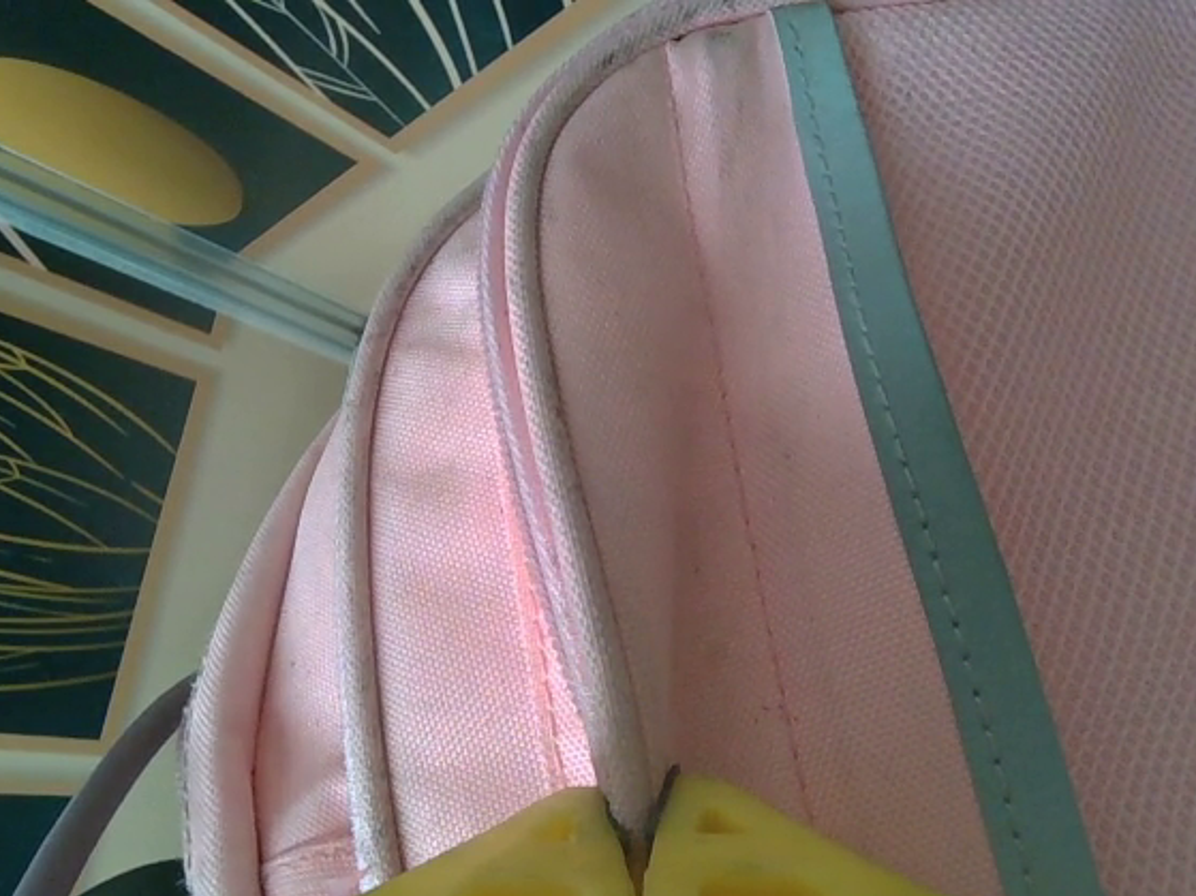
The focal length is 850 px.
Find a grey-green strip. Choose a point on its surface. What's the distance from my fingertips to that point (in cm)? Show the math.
Where the fingertips would meet: at (638, 834), depth ≈ 9.3 cm
Grey-green strip: at (942, 492), depth ≈ 11.4 cm
Forward = object depth - fingertip depth = 11.4 - 9.3 = 2.1 cm
Right of the fingertips ≈ 4.2 cm
Down from the fingertips ≈ -3.8 cm
Distance = sqrt(forward^2 + right^2 + down^2) = sqrt(2.1^2 + 4.2^2 + (-3.8)^2) = 6.0 cm
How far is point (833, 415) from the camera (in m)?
0.12
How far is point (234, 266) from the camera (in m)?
0.73
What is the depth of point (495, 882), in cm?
7.1
